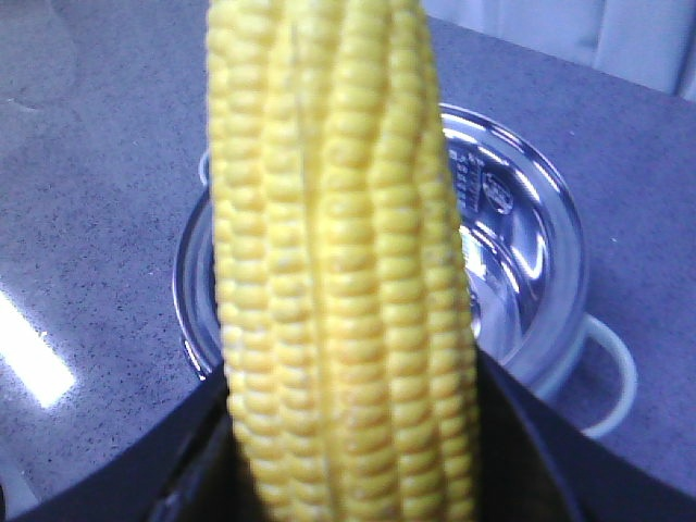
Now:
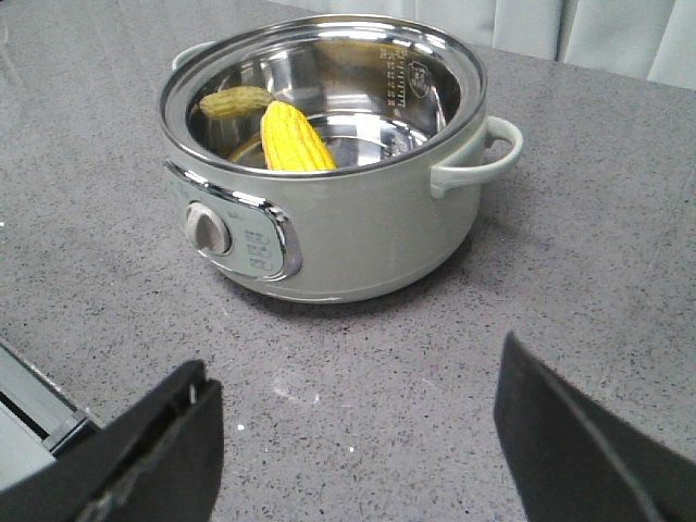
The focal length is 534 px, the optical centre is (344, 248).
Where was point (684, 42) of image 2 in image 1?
out of view
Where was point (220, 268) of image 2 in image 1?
hidden
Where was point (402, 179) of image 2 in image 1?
hidden
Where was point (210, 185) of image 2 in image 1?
hidden
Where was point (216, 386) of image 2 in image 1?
on the gripper
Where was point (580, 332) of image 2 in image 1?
out of view
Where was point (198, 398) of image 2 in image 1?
on the gripper
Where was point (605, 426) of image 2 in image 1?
on the gripper
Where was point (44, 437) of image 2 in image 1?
out of view
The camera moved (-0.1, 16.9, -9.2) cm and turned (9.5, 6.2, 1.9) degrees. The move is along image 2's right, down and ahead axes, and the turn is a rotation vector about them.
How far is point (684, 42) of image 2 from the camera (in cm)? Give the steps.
Match in image 1: out of view, so can't triangulate
Depth by eye ≈ 58.8 cm
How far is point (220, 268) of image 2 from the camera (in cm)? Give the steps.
Match in image 1: hidden, so can't triangulate
Depth by eye ≈ 39.3 cm
